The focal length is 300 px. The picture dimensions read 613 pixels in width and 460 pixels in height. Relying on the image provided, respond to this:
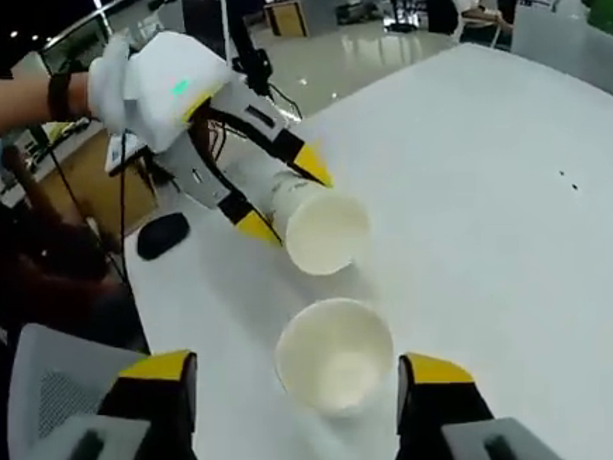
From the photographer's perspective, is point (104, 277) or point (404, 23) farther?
point (404, 23)

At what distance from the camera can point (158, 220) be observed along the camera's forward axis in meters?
0.443

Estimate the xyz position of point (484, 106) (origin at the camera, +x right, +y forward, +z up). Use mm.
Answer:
(372, 489, 249)

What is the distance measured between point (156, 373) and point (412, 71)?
2.677ft

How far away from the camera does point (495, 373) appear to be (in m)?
0.213

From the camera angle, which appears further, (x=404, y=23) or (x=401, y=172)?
(x=404, y=23)

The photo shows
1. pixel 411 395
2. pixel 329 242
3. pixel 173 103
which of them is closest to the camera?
pixel 411 395

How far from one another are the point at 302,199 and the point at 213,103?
10.3 centimetres

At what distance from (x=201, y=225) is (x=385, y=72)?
2653mm

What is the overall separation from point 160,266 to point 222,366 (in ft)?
0.656

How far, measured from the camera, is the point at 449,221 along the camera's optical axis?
0.341 m

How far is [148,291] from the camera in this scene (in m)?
0.381

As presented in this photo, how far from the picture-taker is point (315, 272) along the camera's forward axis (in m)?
0.227

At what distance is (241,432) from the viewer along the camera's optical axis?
0.235m

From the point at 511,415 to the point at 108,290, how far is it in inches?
35.80

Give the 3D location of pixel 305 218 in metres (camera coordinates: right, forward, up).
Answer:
(0.000, 0.208, 0.008)

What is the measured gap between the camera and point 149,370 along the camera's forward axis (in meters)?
0.084

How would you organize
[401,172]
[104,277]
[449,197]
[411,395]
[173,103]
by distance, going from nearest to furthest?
1. [411,395]
2. [173,103]
3. [449,197]
4. [401,172]
5. [104,277]

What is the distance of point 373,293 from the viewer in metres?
0.307

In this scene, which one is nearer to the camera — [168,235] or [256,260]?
[256,260]

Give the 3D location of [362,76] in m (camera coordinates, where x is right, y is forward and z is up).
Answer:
(0.539, 2.484, 1.442)

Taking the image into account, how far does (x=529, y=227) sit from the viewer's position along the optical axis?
0.983ft

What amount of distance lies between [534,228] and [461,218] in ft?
0.349
